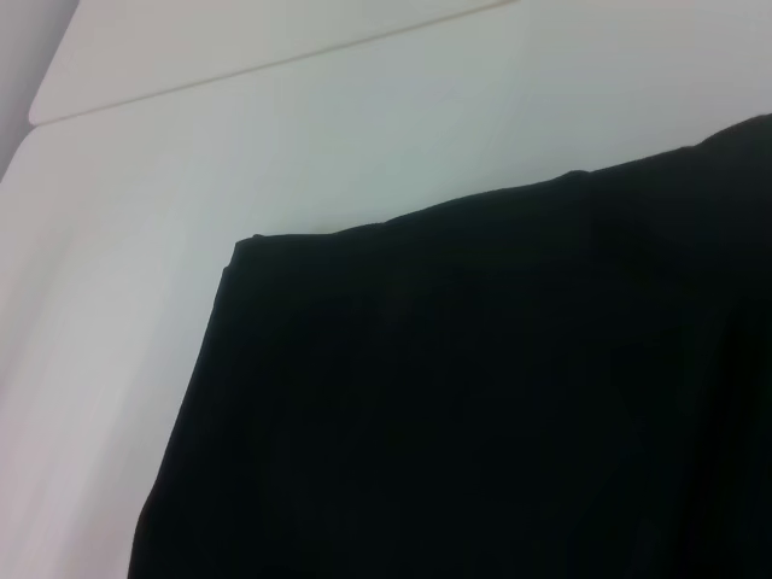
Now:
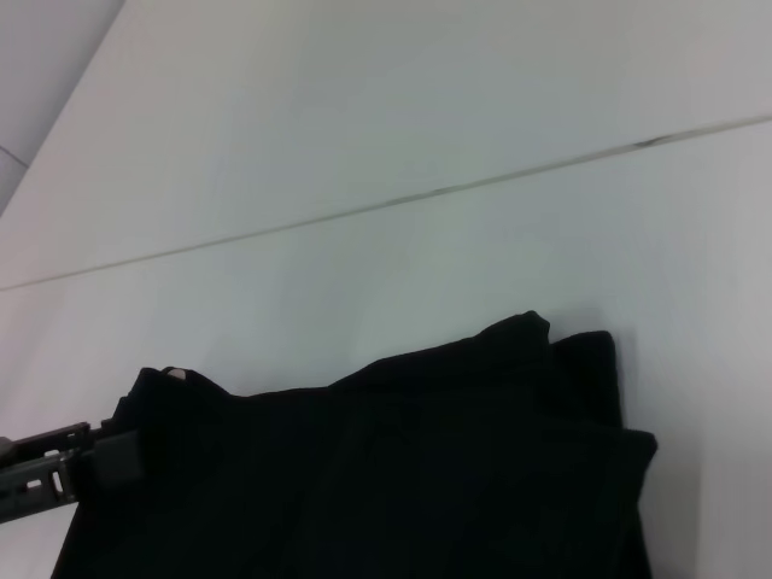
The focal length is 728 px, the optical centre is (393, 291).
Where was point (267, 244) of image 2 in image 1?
[381, 52]
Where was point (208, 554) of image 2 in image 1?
[347, 393]
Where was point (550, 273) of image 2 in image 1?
out of view
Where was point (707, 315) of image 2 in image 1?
out of view
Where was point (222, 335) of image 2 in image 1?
[334, 159]
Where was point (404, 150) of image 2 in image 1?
out of view
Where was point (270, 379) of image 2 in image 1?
[398, 207]
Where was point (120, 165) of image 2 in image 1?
out of view
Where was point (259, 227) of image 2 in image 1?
[370, 33]
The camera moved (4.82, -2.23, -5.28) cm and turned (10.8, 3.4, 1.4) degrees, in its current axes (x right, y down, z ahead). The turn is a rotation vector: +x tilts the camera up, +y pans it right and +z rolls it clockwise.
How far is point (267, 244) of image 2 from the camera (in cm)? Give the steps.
Same point in image 1: (381, 52)
Lens distortion: small
With the camera's turn undone = (381, 52) rotated by (-10.8, -3.4, -1.4) degrees = (335, 197)
Disparity in x = 335 − 267 = 68 px
Pixels from centre = 335 − 393 = -58 px
Depth = (focal length × move right − pixels from centre × move ahead) ÷ disparity = (728 × 4.82 − (-58) × (-5.28)) ÷ 68 = (3508.96 − 306.24) ÷ 68 = 3202.72 ÷ 68 = 47.1 cm
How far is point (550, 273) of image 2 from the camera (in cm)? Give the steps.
Same point in image 1: out of view, so can't triangulate
Depth by eye ≈ 32.7 cm
